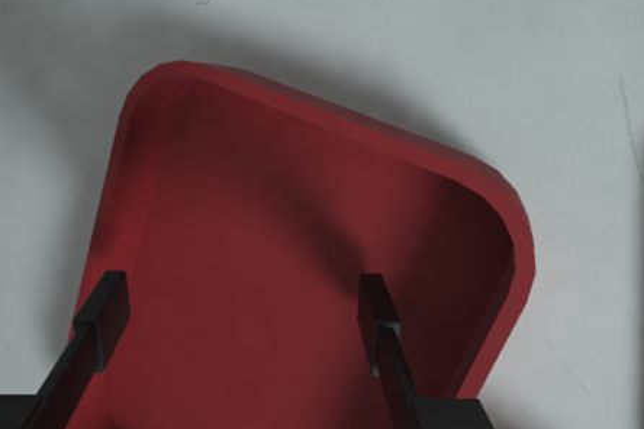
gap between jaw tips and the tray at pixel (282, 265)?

2.3 centimetres

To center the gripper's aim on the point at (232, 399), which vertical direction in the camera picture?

down

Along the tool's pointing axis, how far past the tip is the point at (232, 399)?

1.8 centimetres

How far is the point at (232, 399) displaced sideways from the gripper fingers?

left 0.7 centimetres

